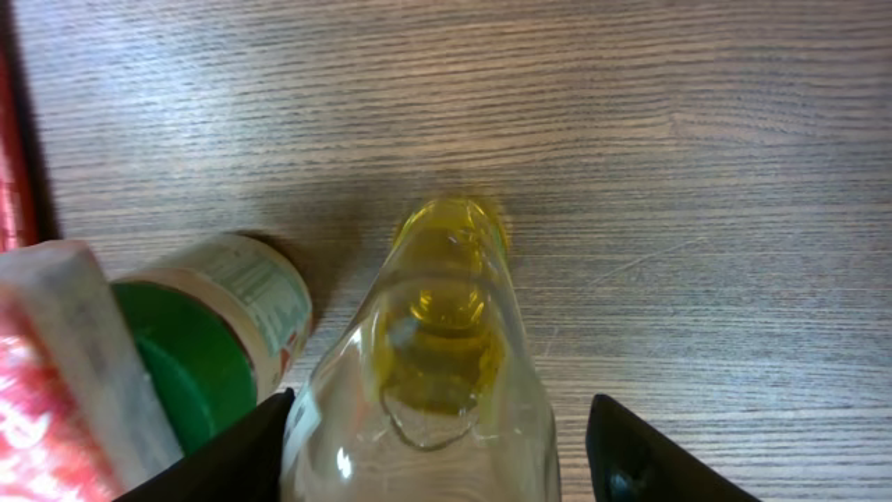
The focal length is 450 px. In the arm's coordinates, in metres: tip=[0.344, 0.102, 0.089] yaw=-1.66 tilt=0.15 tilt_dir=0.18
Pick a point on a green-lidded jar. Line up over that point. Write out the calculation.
Green-lidded jar: at (215, 301)
Where the gripper would land: (452, 265)
Gap right in the picture ~ -0.073 m
Gap up in the picture ~ 0.005 m, after correcting for the viewing angle (in raw pixels, the point is below the landing spot)
Picture right, in the arm's axes = (cos(yaw), sin(yaw)) = (cos(-1.66), sin(-1.66)) = (-0.089, -0.996)
Picture up, in the arm's axes = (-sin(yaw), cos(yaw)) = (0.996, -0.089)
Move = gap right * picture right + gap up * picture up = -0.073 * (-0.089, -0.996) + 0.005 * (0.996, -0.089) = (0.011, 0.072) m
Target = tip + move = (0.344, 0.102) + (0.011, 0.072) = (0.355, 0.174) m
Length of the move = sqrt(0.011**2 + 0.072**2) = 0.073 m
Lined up before moving (within 0.02 m)? 0.073 >= 0.02, so no
